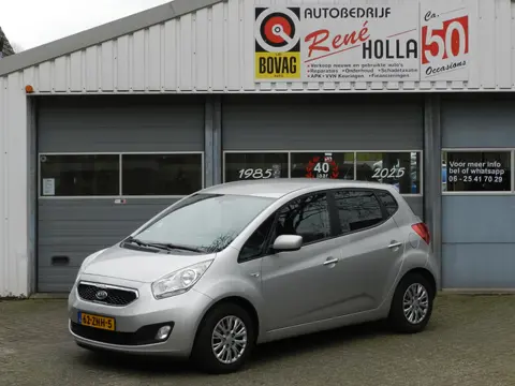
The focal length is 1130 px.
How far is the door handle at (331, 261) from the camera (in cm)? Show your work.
Edges: (323, 262), (338, 261)
Real span ≈ 13.6 cm
Span in pixels = √((338 − 323)² + (262 − 261)²) = 15 px
Depth = focal length × real span / span in pixels = 1130 × 13.6 / 15 = 1024.5 cm
